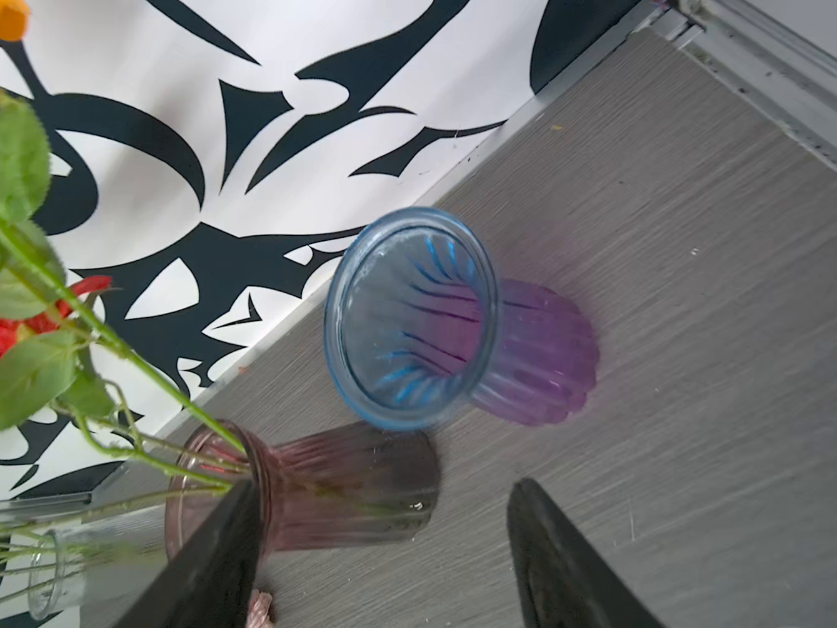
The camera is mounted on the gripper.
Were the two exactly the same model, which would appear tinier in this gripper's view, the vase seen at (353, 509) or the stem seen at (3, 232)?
the vase
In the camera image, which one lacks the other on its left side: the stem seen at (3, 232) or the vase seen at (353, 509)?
the stem
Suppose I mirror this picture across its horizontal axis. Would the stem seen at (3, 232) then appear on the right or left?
left
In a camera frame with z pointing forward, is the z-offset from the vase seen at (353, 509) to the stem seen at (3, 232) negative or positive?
negative
